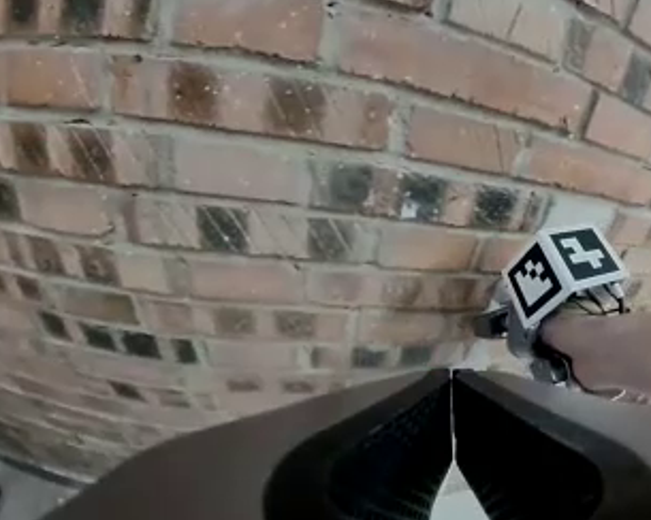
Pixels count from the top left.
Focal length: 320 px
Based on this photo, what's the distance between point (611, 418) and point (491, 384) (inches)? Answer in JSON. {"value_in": 1.4}
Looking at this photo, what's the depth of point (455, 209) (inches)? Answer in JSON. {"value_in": 11.6}
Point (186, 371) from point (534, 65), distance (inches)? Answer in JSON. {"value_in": 21.2}
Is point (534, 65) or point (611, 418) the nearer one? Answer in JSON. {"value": "point (611, 418)"}
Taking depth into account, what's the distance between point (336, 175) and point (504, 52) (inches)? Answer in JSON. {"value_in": 7.1}
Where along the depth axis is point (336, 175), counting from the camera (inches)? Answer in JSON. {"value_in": 11.1}
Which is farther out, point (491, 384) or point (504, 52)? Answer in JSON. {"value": "point (504, 52)"}
